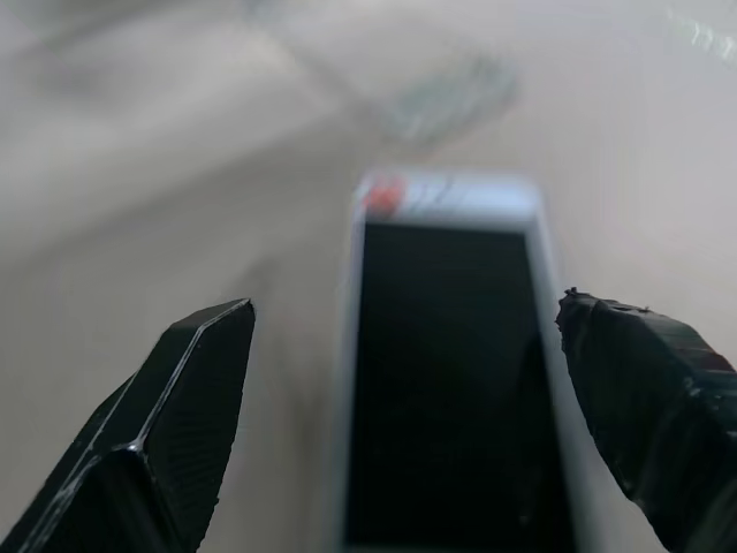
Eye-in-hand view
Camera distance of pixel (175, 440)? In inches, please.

2.5

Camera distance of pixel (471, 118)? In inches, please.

6.2

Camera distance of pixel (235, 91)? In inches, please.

6.5

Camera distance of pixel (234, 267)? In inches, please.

4.8

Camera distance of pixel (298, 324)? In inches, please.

4.3

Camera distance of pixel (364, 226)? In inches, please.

5.1

